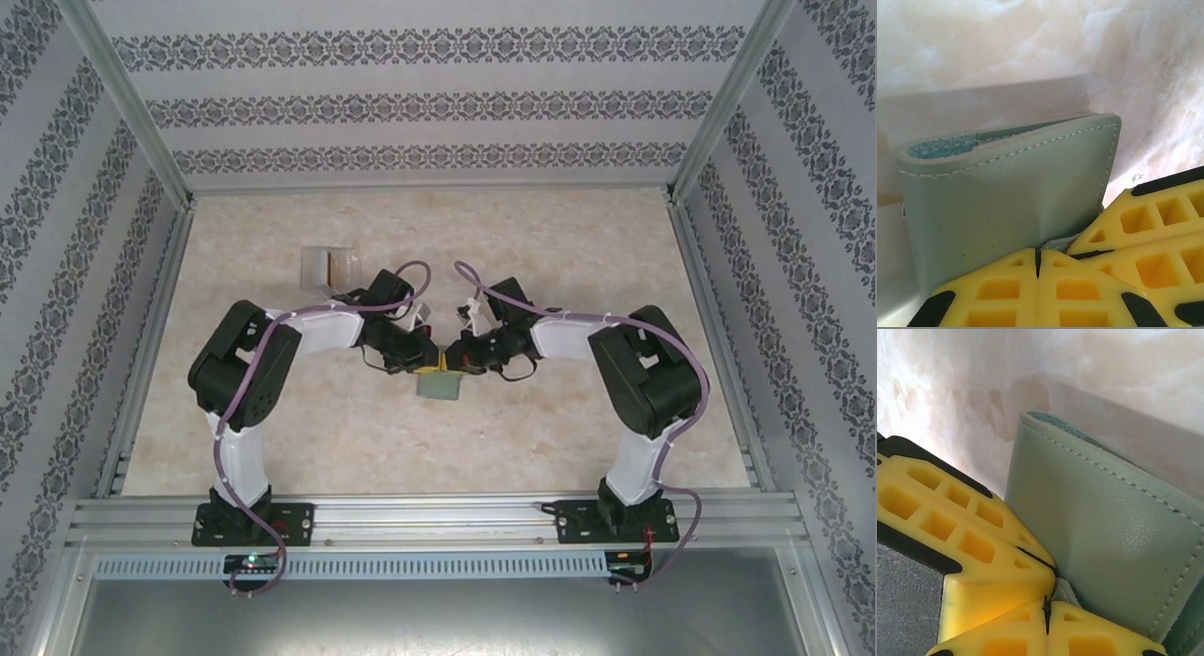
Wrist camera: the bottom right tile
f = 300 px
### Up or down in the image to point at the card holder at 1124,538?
up

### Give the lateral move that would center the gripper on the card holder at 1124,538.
right 1.8 centimetres

